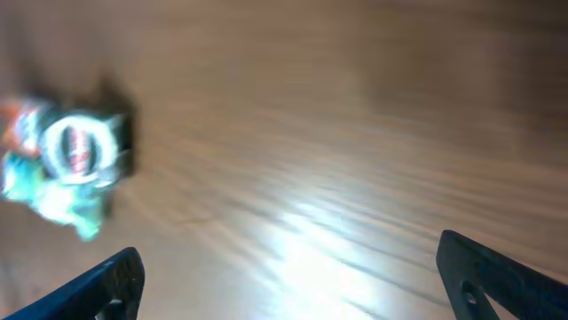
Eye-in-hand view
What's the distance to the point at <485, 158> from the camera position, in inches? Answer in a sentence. The camera is separated from the point at <485, 158> by 5.5 in.
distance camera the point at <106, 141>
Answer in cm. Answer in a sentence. The depth of the point at <106, 141> is 24.3 cm.
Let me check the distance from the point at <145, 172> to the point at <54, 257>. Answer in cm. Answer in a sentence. The actual distance between the point at <145, 172> and the point at <54, 257> is close to 22.4 cm.
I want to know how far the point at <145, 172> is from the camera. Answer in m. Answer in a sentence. Relative to the camera, the point at <145, 172> sits at a depth of 0.260 m.
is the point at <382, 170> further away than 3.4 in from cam yes
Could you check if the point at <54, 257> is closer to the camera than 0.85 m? yes
